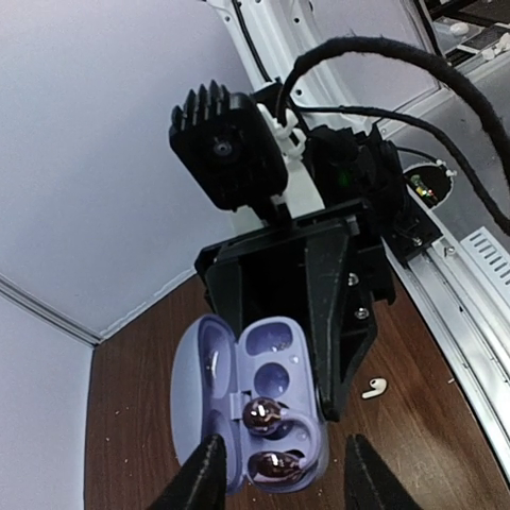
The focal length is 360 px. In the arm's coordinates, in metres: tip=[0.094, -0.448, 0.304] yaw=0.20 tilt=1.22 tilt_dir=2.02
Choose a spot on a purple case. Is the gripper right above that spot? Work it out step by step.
Purple case: at (221, 372)
Going straight down, the gripper lands at: (308, 457)
Gap right in the image ≈ -0.024 m
Gap up in the image ≈ 0.030 m
Image right, in the arm's axes = (cos(yaw), sin(yaw)) = (cos(0.20), sin(0.20)) = (0.980, 0.199)
Image up, in the arm's axes = (-sin(yaw), cos(yaw)) = (-0.199, 0.980)
Move = gap right × image right + gap up × image up = -0.024 × (0.980, 0.199) + 0.030 × (-0.199, 0.980) = (-0.029, 0.025) m
Goal = tip + move = (0.094, -0.448) + (-0.029, 0.025) = (0.065, -0.423) m
Distance to move = √((-0.029)² + 0.025²) = 0.038 m
Lined up (within 0.02 m)? 0.038 ≥ 0.02, so no
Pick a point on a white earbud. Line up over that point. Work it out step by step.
White earbud: at (379, 385)
Going straight down, the gripper lands at: (308, 457)
Gap right in the image ≈ -0.059 m (measured parallel to the ground, though from here the point appears right of the landing spot)
Gap up in the image ≈ 0.125 m
Image right, in the arm's axes = (cos(yaw), sin(yaw)) = (cos(0.20), sin(0.20)) = (0.980, 0.199)
Image up, in the arm's axes = (-sin(yaw), cos(yaw)) = (-0.199, 0.980)
Move = gap right × image right + gap up × image up = -0.059 × (0.980, 0.199) + 0.125 × (-0.199, 0.980) = (-0.083, 0.111) m
Goal = tip + move = (0.094, -0.448) + (-0.083, 0.111) = (0.011, -0.337) m
Distance to move = √((-0.083)² + 0.111²) = 0.139 m
Lined up already (within 0.02 m)? 0.139 ≥ 0.02, so no
